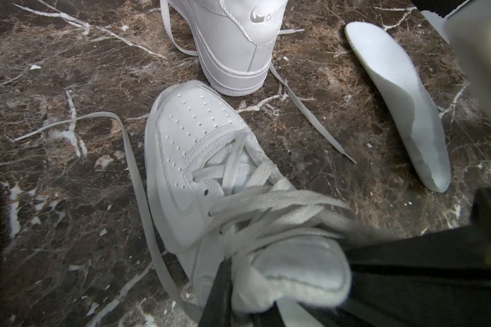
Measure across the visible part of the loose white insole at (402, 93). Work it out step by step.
Actual span ≈ 25.3 cm
Edge pixels: (365, 22), (449, 183)
Span in the image = √((449 - 365)² + (183 - 22)²) = 182 px
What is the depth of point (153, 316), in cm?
15.5
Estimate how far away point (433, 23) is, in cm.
40.9
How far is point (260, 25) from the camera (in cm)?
15.9
